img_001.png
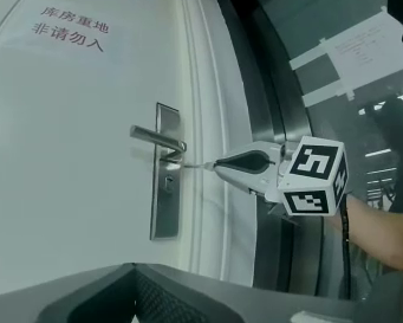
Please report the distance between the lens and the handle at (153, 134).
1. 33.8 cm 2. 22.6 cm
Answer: 1
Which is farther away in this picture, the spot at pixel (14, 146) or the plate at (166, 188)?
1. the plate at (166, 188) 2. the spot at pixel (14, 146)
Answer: 1
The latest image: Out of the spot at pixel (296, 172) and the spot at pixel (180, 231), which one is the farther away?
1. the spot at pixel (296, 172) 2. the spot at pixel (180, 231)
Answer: 2
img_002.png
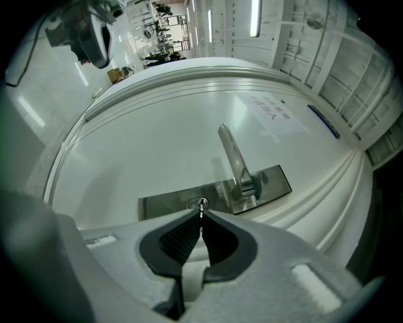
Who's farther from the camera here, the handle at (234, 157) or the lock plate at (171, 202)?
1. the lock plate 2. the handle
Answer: 1
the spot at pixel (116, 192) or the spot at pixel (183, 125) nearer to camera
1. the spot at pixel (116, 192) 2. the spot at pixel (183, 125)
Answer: 1
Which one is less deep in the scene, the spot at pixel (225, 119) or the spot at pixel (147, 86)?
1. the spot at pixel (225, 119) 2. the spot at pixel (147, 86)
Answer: 1
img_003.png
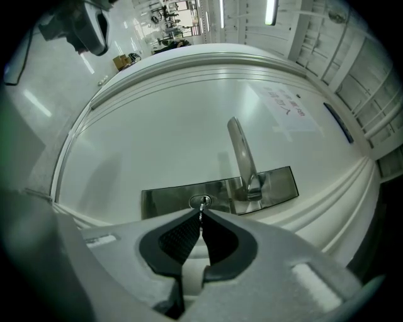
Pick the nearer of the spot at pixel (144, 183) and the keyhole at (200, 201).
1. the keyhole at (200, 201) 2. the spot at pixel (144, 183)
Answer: 1
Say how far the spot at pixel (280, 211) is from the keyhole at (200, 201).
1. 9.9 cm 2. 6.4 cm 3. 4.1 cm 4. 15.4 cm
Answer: 4
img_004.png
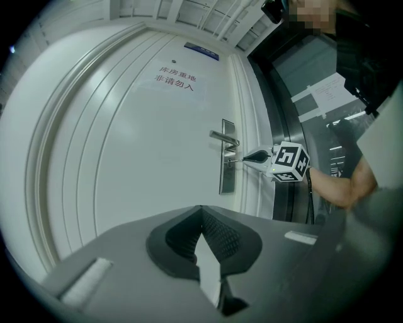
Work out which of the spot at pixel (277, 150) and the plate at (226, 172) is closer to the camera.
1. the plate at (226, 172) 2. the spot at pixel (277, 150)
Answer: 2
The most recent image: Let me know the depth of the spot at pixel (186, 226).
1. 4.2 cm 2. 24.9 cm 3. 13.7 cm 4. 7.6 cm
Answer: 4
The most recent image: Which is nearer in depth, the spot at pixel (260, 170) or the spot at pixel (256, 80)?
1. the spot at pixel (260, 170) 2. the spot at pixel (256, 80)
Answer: 1
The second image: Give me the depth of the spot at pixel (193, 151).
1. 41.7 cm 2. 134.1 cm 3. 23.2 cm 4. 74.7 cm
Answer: 3
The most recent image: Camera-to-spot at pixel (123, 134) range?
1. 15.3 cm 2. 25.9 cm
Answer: 2
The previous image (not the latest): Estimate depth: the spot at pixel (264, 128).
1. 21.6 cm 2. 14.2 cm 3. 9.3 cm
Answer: 1
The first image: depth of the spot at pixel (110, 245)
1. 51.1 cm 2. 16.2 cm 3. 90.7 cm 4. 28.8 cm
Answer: 4
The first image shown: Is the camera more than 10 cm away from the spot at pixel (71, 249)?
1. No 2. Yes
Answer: 2
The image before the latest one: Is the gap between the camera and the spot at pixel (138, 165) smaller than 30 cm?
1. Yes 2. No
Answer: 1
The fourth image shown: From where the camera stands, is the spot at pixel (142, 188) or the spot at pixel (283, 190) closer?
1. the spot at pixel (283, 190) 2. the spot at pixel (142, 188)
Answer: 2
